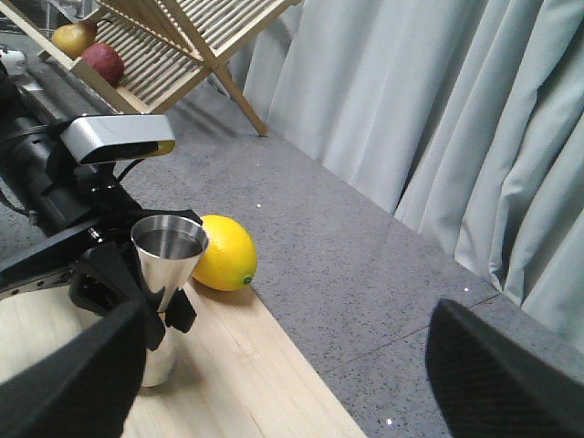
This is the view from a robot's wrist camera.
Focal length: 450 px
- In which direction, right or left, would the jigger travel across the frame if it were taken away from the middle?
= left
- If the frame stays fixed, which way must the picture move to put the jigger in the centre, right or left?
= right
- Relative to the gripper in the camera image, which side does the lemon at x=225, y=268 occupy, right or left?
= left
